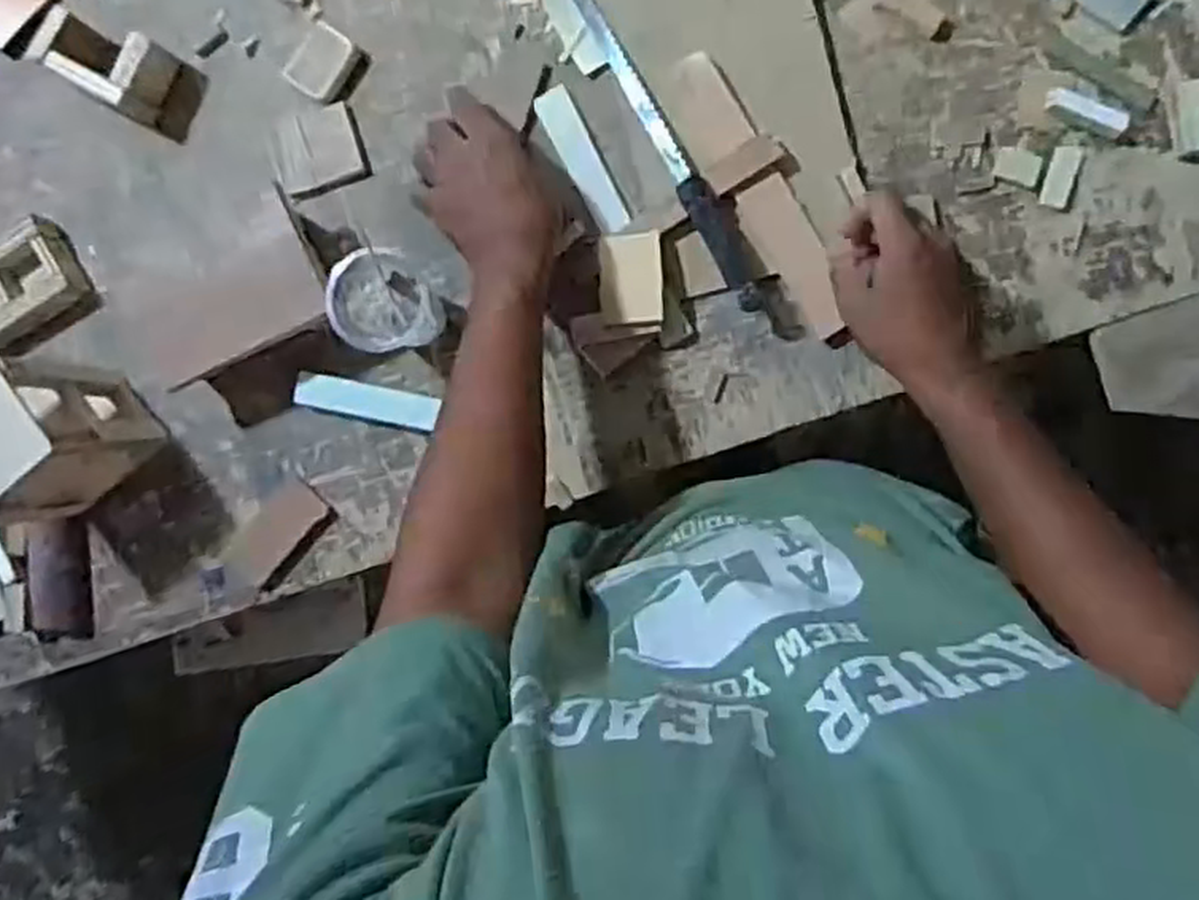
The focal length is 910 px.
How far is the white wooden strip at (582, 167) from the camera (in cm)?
69.9
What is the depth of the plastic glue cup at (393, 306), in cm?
67.6
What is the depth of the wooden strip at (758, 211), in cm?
67.8
